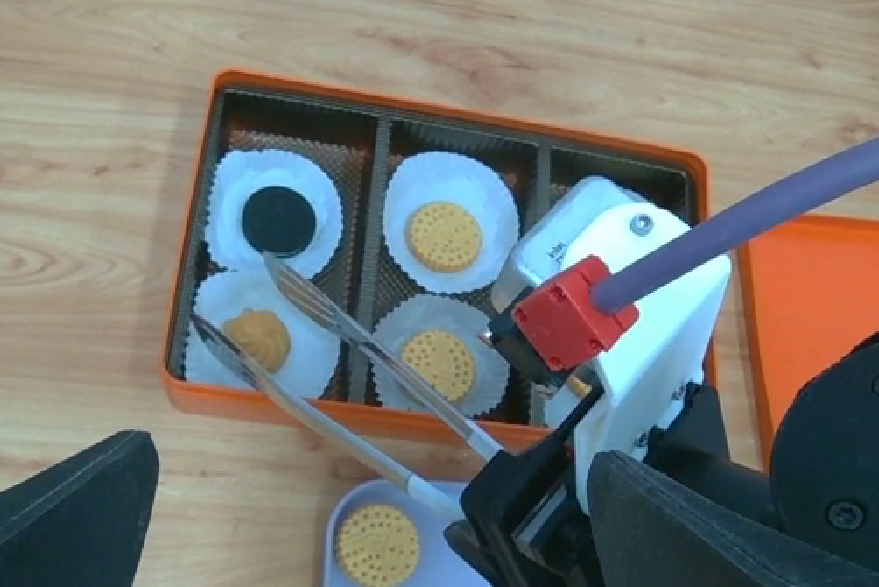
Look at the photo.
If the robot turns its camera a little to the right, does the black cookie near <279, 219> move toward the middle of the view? no
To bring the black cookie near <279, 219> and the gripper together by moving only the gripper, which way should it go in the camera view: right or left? left
